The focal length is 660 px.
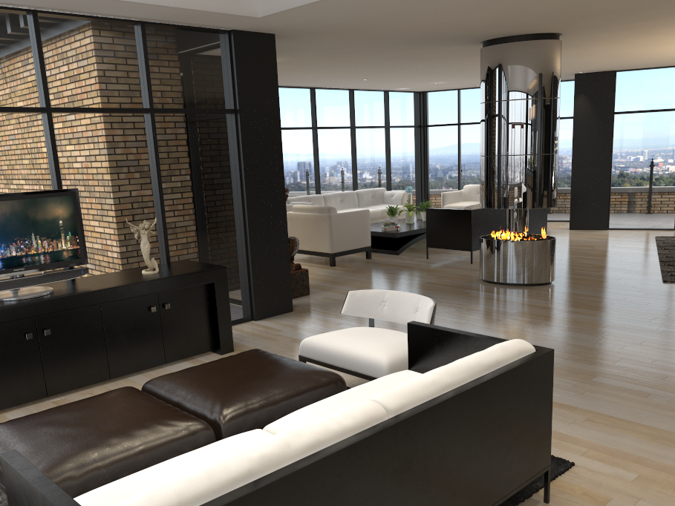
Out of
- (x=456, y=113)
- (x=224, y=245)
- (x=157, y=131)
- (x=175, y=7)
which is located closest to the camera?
(x=175, y=7)

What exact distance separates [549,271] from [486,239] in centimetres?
82

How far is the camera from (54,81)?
17.0 ft

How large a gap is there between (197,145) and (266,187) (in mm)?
805

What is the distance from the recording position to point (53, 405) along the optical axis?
4.50m

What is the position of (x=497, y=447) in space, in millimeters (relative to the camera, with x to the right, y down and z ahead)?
(650, 788, 2593)

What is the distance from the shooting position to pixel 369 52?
796cm

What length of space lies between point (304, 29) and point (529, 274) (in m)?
3.63

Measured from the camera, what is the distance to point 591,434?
3.64m

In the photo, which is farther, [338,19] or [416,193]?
[416,193]

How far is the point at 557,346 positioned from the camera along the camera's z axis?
5277 millimetres

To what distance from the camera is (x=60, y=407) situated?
3169mm

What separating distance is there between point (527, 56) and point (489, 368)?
5.42 m

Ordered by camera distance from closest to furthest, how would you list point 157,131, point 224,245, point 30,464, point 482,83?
point 30,464
point 157,131
point 224,245
point 482,83

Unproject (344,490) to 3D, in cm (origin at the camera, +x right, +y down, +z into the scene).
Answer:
(2, 74, 199)

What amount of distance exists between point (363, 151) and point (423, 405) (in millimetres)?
11164

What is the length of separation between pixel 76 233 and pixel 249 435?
2.85 m

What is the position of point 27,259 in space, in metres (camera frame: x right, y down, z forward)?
(-2.18, 0.05, 4.65)

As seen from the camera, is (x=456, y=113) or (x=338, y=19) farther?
(x=456, y=113)

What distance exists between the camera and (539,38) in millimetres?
7125

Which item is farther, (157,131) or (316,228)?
(316,228)

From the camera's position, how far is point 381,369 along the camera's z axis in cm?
380

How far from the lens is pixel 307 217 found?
9.64 meters
